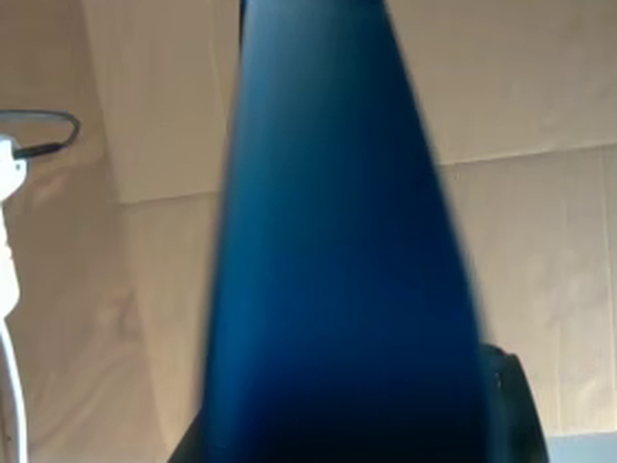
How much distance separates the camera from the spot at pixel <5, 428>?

61.8 centimeters

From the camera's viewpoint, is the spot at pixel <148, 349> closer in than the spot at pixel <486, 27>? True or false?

false

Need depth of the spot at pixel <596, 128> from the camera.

91.7 centimeters

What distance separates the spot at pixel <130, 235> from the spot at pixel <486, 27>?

55.3 centimeters

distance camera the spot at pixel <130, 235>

100.1 centimeters

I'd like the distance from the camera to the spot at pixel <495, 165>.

93.5 centimeters

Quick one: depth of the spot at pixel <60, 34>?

83.9 centimeters

